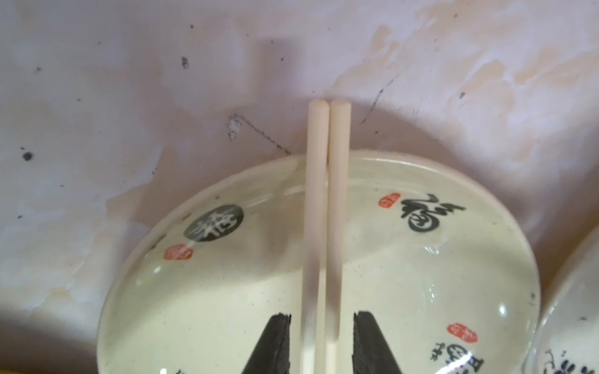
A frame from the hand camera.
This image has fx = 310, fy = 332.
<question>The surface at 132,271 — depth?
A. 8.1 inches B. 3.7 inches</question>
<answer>B.</answer>
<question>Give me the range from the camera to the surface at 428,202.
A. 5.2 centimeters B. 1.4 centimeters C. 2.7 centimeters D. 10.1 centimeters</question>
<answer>D.</answer>
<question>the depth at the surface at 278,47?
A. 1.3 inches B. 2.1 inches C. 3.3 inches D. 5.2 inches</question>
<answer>C.</answer>
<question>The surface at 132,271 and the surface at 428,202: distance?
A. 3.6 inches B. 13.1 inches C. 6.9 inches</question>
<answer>A.</answer>
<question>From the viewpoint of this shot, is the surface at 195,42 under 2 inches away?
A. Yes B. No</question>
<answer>B.</answer>
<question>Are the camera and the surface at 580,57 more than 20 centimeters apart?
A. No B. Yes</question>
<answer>A.</answer>
